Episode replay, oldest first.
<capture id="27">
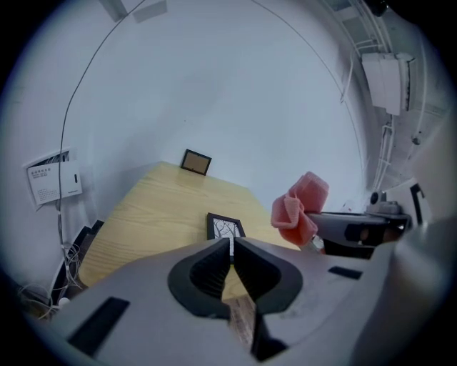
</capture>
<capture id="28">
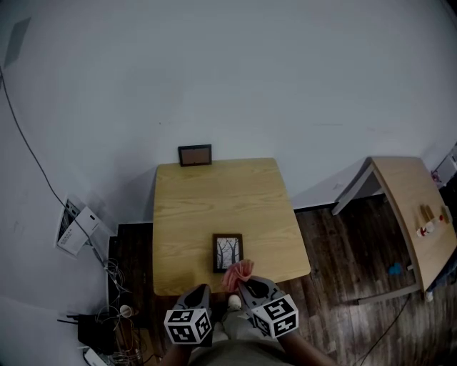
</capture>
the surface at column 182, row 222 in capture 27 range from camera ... 0.258 m.
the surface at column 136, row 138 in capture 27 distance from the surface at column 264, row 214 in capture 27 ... 0.776 m.
